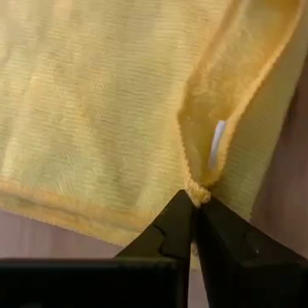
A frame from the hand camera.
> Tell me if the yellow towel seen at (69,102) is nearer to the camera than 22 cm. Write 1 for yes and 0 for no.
1
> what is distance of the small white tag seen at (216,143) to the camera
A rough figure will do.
Roughly 12 cm from the viewpoint.
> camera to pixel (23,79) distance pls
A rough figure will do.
It's about 15 cm away.
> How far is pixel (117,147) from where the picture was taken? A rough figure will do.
Its depth is about 13 cm.
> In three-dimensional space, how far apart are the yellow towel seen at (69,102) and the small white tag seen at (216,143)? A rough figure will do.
It's about 8 cm.
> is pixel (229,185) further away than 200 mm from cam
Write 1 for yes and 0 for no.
0
